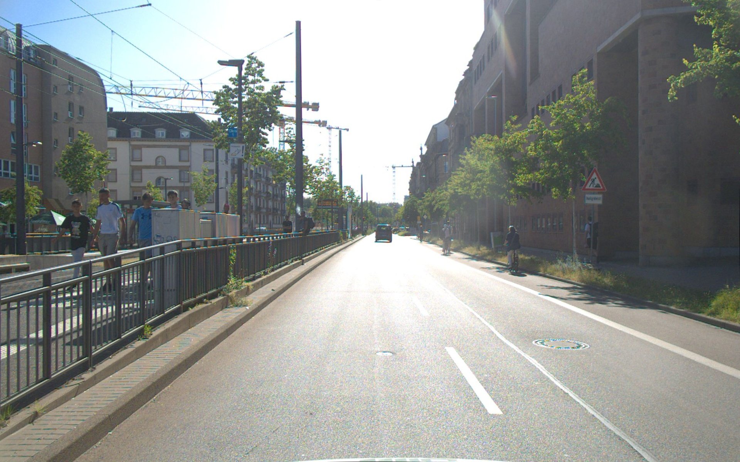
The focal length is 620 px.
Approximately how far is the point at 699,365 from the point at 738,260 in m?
17.0

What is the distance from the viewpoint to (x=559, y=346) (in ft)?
28.1

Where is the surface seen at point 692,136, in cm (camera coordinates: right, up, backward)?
(1298, 356, -2552)

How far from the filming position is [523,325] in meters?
10.2

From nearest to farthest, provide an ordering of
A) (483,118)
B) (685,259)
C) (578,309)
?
(578,309), (685,259), (483,118)

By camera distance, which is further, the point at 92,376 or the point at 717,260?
the point at 717,260

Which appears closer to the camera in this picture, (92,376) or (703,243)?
(92,376)

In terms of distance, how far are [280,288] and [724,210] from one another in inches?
739

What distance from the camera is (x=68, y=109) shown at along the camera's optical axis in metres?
68.0

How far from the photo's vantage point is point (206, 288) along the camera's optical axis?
32.0ft

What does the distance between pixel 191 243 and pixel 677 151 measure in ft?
76.5

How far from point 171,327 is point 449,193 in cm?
4405

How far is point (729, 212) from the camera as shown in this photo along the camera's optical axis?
24323 mm

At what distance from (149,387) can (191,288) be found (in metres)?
3.42

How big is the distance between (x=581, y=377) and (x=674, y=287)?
34.0 feet

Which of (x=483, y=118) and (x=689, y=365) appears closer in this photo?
(x=689, y=365)

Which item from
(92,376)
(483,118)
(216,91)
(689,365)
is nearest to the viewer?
(92,376)

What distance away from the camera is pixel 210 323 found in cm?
919

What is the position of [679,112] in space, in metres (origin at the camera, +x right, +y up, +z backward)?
(10.72, 3.87, -22.01)

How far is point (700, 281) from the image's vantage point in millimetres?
16503

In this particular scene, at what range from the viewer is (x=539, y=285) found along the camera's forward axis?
17.6 m

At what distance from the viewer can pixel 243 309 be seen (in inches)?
423

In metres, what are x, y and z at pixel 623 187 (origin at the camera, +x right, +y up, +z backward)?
(10.16, 1.57, -25.58)
